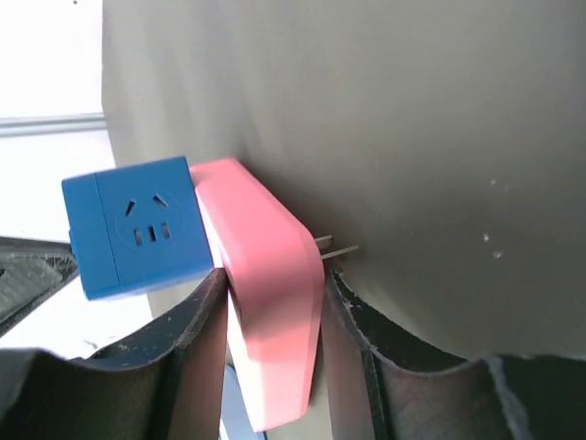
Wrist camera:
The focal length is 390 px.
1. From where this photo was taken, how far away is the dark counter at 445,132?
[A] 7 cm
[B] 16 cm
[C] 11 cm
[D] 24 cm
C
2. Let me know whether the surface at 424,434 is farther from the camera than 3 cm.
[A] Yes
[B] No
A
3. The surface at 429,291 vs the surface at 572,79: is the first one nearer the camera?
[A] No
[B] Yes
A
